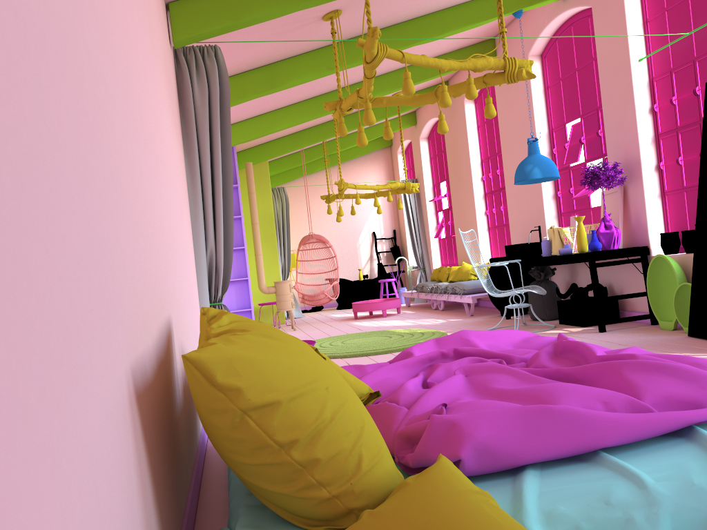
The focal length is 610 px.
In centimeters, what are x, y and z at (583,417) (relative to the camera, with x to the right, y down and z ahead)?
(73, 47, 195)

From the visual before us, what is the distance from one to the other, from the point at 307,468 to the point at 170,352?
0.94 metres

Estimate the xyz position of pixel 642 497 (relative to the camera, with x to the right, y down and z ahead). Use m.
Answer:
(0.80, 0.62, 1.70)

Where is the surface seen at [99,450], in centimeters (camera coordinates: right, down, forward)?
(-44, 31, 106)

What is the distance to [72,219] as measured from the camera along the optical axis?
3.43 feet

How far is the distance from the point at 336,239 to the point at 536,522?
44.3 ft

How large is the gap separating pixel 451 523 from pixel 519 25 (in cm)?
834

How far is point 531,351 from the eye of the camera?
3.00 metres

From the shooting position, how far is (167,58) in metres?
3.95

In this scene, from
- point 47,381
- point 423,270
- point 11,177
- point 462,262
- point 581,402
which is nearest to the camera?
point 11,177

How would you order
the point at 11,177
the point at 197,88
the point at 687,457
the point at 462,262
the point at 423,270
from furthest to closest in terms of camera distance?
the point at 423,270 > the point at 462,262 > the point at 197,88 > the point at 687,457 > the point at 11,177

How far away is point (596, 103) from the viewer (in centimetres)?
726

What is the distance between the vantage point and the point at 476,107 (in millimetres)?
10590

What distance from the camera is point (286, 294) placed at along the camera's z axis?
9.99 meters

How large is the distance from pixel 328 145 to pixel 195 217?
8505 millimetres

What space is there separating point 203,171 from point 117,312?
347cm

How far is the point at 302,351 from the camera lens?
1827 mm

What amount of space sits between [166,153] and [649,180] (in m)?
5.17

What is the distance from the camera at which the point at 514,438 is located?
1882 millimetres

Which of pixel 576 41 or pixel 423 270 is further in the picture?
pixel 423 270

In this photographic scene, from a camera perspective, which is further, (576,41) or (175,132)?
(576,41)

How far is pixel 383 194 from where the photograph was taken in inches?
431

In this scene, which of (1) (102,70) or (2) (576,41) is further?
(2) (576,41)
